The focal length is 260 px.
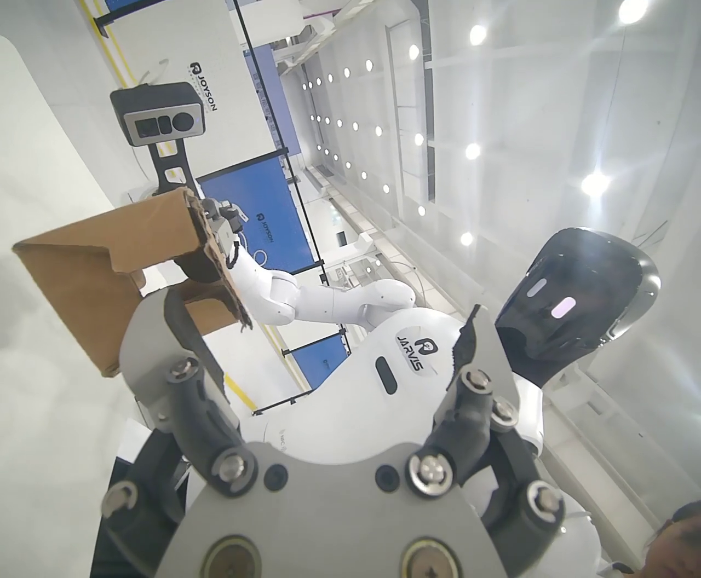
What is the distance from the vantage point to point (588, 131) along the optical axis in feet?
9.195

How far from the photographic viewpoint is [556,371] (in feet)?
1.380

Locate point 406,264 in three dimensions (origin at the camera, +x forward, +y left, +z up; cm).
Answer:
(659.8, -179.3, 73.8)

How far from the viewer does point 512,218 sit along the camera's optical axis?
13.396 feet

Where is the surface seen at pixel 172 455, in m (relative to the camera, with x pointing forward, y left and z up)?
(0.073, 0.047, -0.047)

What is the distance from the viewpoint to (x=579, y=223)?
129.50 inches

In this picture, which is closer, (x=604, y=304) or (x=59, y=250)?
(x=59, y=250)

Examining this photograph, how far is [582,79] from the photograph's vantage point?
2.608 m

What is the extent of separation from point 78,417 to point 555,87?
475.5cm

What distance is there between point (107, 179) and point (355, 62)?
6380 millimetres

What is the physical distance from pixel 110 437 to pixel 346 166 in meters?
8.196

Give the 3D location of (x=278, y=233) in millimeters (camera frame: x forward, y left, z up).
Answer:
(2993, 644, 685)

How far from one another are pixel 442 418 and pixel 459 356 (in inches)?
1.43

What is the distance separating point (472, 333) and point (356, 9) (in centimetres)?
708.3

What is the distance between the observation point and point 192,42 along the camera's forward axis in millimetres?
2008

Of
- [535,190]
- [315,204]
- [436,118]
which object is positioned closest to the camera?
[535,190]

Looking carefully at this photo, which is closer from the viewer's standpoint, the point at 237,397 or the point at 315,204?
the point at 237,397

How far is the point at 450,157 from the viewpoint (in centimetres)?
464.0

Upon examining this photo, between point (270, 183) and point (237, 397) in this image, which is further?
point (270, 183)

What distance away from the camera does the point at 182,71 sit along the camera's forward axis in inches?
82.46

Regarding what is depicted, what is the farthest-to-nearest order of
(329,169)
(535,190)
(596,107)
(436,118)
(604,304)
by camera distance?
1. (329,169)
2. (436,118)
3. (535,190)
4. (596,107)
5. (604,304)

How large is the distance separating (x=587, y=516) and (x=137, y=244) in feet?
1.613

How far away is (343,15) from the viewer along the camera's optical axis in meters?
4.774
